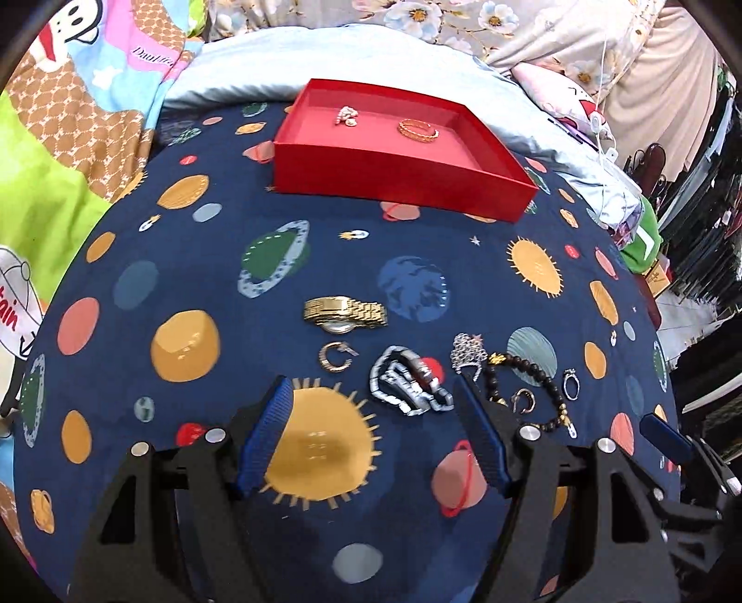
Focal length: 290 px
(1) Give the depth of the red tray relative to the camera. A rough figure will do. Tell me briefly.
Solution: Approximately 0.23 metres.
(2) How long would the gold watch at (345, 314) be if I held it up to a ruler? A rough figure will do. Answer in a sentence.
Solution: I'd say 0.05 metres.
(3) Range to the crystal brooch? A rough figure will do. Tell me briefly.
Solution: 0.18 metres from the camera.
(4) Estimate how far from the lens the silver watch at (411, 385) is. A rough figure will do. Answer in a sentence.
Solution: I'd estimate 0.15 metres.
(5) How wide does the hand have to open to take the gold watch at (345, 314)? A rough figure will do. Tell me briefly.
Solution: Best guess: 0.02 metres.
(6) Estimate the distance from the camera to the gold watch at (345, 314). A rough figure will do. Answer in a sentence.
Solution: It's about 0.16 metres away.
